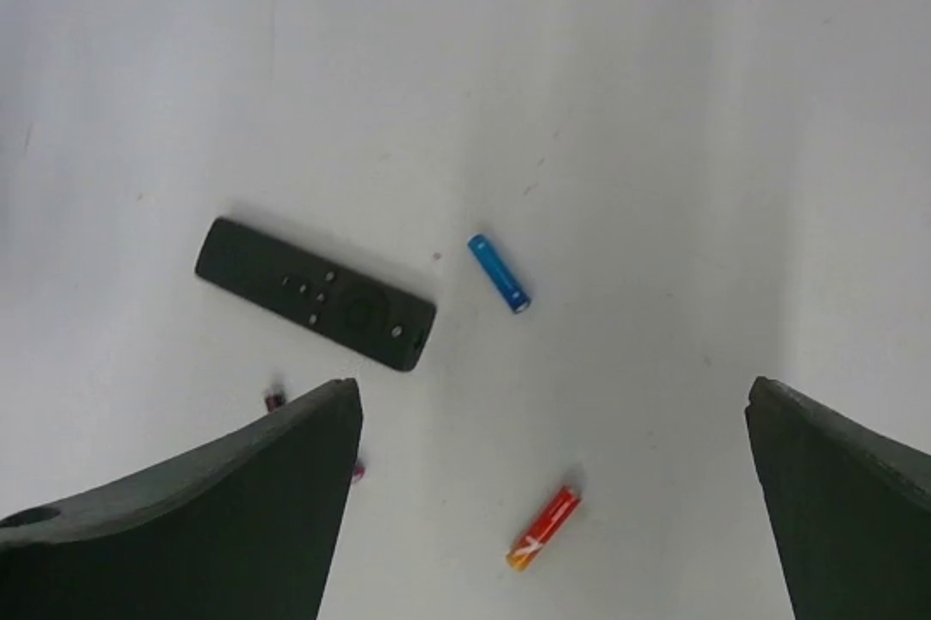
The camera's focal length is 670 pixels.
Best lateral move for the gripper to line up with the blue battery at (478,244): left.
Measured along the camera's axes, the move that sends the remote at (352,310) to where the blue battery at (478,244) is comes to 6.5 centimeters to the right, 3.1 centimeters up and 1.3 centimeters back.
